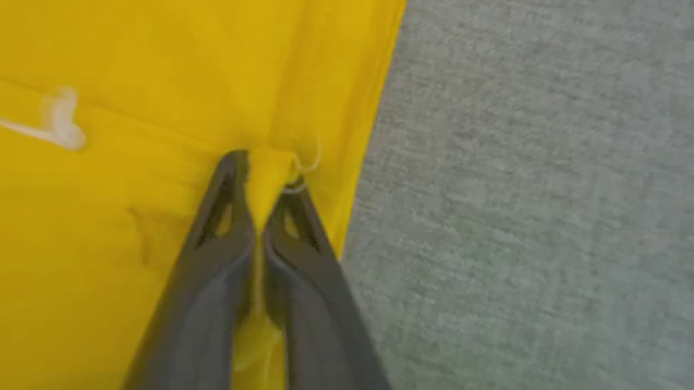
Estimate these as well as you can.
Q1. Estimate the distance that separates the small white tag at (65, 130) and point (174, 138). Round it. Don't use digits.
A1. Two centimetres.

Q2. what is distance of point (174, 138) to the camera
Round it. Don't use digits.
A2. Nine centimetres.

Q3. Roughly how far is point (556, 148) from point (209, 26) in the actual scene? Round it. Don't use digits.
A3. Seven centimetres.

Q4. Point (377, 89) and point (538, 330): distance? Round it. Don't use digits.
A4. Five centimetres.

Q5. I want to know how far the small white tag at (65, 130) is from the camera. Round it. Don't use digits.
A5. Nine centimetres.

